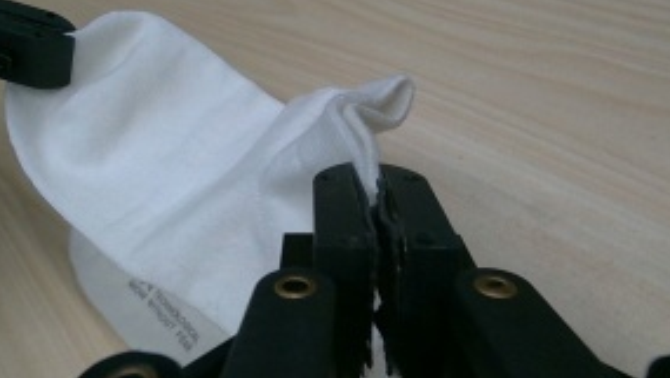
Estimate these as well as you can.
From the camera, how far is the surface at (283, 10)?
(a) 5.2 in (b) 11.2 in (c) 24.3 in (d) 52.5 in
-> b
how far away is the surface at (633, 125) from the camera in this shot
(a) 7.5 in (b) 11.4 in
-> a
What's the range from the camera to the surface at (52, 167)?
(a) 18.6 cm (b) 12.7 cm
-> a
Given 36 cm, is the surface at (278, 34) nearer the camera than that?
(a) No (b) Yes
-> b
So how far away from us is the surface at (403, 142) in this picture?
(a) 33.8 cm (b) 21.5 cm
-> b
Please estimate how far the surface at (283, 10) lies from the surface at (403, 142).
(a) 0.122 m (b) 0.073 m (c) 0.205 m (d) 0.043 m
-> a
